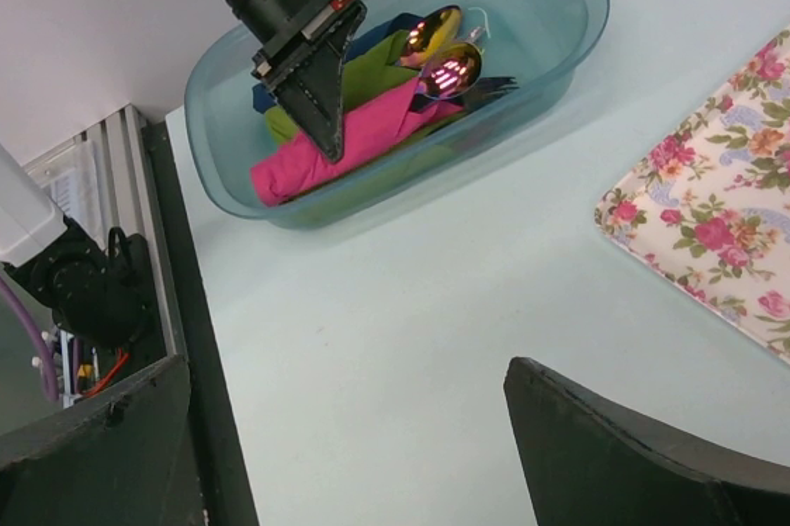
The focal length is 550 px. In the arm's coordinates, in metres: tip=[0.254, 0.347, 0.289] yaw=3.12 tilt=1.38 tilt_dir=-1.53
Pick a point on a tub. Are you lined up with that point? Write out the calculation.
Tub: at (527, 93)
Where the gripper would land if lowered straight down: (474, 502)
Error right in the image ≈ 0.079 m
Error up in the image ≈ 0.278 m
Image right, in the arm's axes = (cos(yaw), sin(yaw)) = (cos(3.12), sin(3.12)) = (-1.000, 0.022)
Image up, in the arm's axes = (-sin(yaw), cos(yaw)) = (-0.022, -1.000)
Move = error right * image right + error up * image up = 0.079 * (-1.000, 0.022) + 0.278 * (-0.022, -1.000) = (-0.085, -0.276) m
Target = tip + move = (0.254, 0.347) + (-0.085, -0.276) = (0.169, 0.071) m
Distance to move = sqrt((-0.085)^2 + (-0.276)^2) = 0.289 m
Lined up (within 0.02 m)? 0.289 >= 0.02, so no
